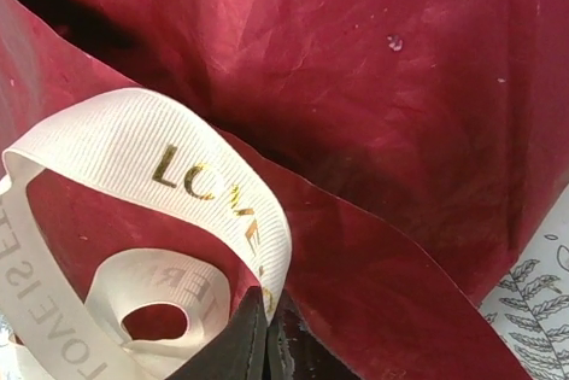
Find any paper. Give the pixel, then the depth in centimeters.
column 383, row 71, 11.6 cm
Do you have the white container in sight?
nope
